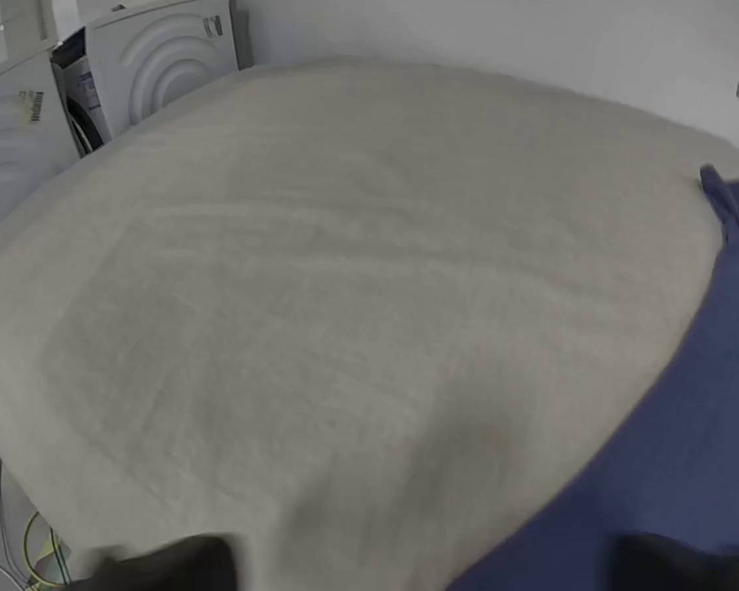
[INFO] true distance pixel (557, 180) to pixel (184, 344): 15 inches
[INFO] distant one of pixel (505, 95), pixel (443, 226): Pixel (505, 95)
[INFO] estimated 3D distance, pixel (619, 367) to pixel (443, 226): 7 inches
